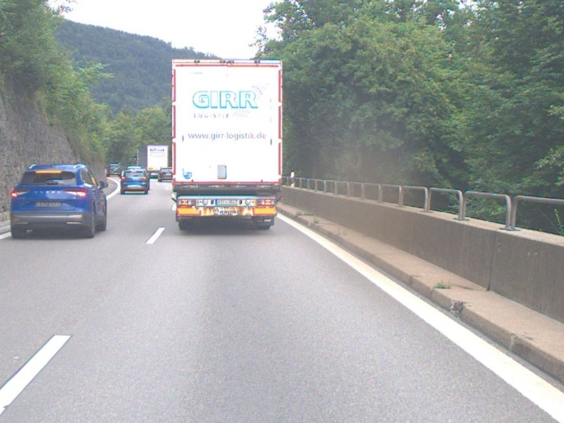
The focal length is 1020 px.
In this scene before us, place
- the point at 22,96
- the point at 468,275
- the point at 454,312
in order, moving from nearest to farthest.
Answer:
the point at 454,312
the point at 468,275
the point at 22,96

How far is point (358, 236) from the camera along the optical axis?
71.2 ft

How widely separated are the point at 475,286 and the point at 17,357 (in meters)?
6.22

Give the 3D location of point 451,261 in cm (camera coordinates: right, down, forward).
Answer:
(242, 67, 1463)

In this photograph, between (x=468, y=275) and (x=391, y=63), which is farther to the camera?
(x=391, y=63)

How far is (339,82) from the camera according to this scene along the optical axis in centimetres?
5771

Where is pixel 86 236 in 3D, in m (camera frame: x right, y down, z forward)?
(-4.24, 0.52, 21.88)

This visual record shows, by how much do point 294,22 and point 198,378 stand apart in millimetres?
63920

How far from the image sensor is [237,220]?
971 inches

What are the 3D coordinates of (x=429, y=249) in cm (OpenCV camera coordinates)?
(234, 58, 1623)

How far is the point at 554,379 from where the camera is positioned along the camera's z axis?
763 cm

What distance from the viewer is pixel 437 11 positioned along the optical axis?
68.3 m

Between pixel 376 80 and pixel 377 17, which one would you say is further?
pixel 377 17

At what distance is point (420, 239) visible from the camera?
55.8 ft

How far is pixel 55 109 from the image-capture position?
147 feet

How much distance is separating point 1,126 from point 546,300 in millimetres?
24015

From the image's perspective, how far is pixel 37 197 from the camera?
2108 cm

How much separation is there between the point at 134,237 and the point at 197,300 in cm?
1154

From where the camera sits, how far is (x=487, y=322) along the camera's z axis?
991cm

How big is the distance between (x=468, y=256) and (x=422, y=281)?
0.87 metres

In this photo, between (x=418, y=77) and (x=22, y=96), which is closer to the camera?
(x=22, y=96)

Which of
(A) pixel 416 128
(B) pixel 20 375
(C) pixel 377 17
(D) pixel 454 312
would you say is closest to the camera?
(B) pixel 20 375

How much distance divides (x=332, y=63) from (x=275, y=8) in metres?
13.3
